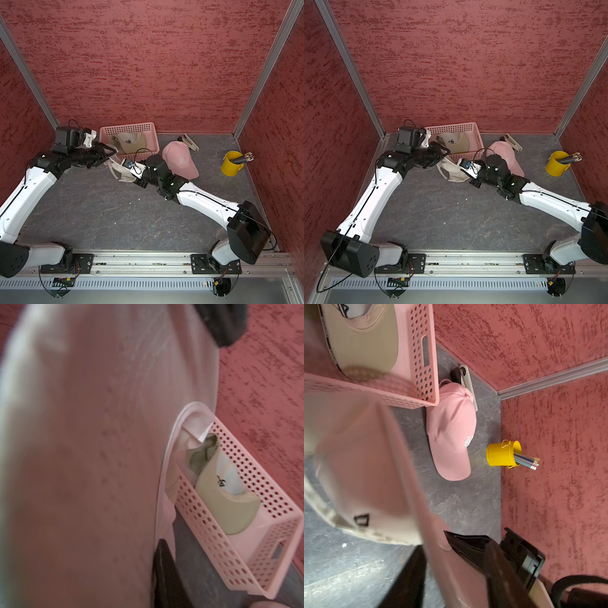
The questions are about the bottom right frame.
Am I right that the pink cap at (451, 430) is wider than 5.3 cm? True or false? true
